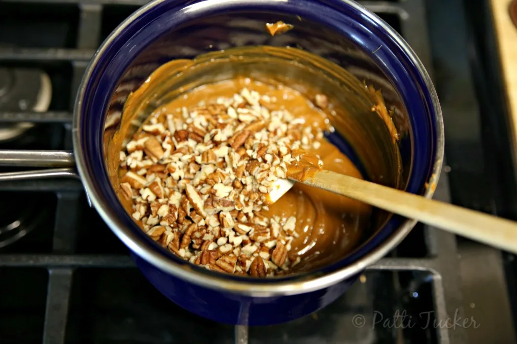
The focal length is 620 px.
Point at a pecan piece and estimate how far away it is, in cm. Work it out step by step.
Location: (195, 199)
Edges: (187, 184), (205, 217)
Apparent size = √((205 - 187)² + (217 - 184)²) = 38 px
Actual size ≈ 1.8 cm
Distance = focal length · actual size / apparent size = 620 · 1.8 / 38 = 29.4 cm
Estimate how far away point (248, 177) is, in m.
0.305
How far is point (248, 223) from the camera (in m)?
0.301
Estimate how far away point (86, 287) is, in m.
0.307
